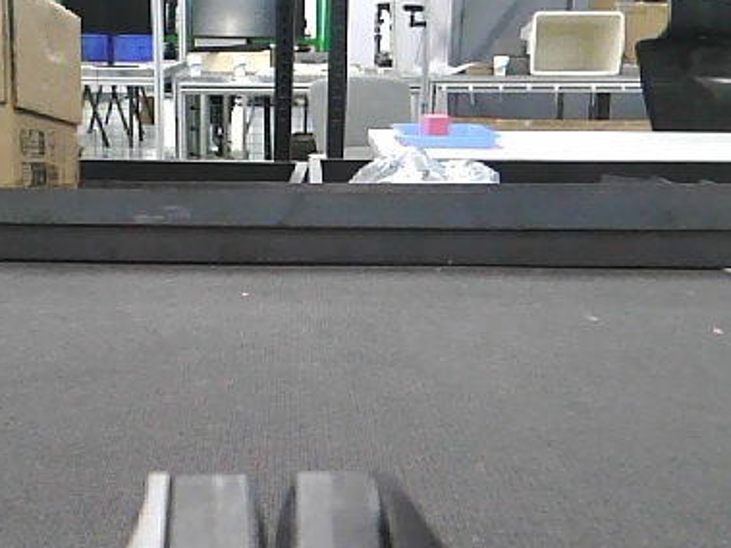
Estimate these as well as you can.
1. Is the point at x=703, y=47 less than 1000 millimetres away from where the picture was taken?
no
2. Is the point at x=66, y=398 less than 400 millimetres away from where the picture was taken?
no
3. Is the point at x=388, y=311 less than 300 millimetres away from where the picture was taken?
no
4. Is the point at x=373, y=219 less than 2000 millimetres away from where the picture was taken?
yes
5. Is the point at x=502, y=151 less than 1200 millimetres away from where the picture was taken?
no
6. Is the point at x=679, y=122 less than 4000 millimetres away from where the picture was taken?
yes
